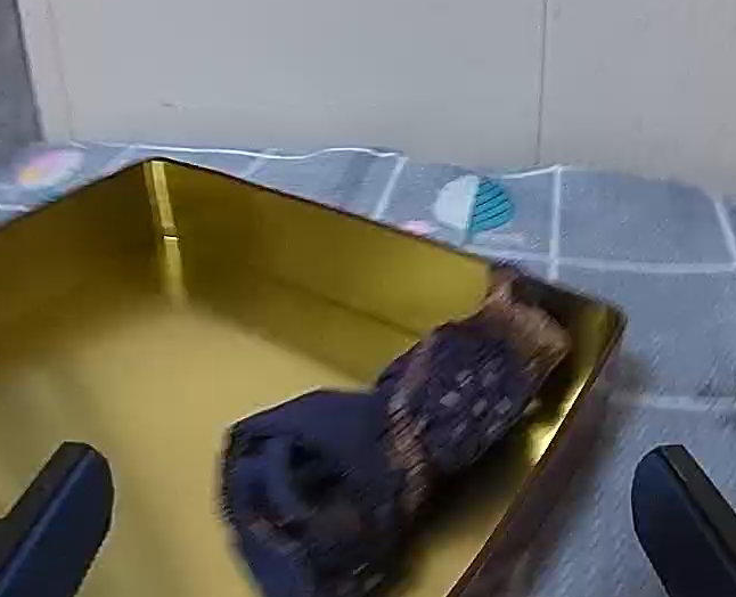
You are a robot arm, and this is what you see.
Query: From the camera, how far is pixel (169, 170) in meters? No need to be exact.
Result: 0.39
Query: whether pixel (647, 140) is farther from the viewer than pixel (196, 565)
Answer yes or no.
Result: yes
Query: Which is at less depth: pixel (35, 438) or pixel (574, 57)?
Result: pixel (35, 438)
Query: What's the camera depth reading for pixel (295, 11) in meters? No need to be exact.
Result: 0.48
